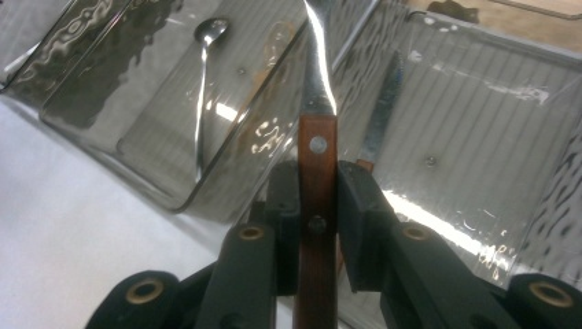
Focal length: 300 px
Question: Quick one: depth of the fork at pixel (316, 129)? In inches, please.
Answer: 3.3 inches

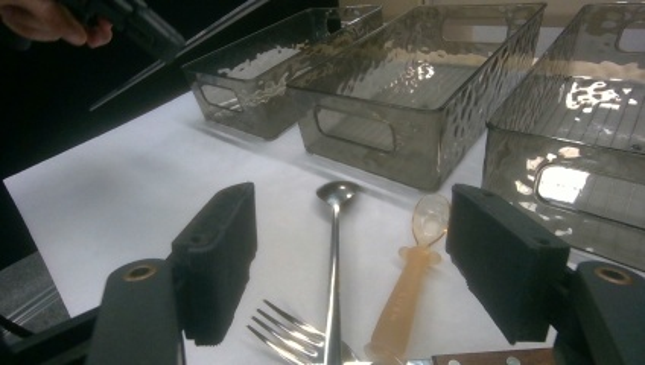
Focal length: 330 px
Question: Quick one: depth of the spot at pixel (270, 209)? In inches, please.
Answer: 11.7 inches

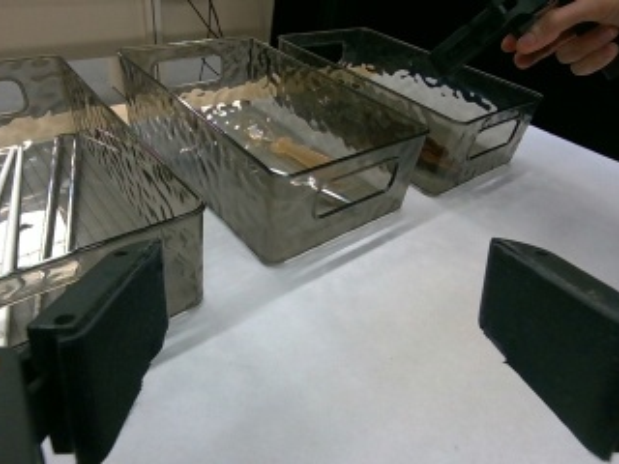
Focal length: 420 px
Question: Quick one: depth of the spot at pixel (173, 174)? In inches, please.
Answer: 9.4 inches

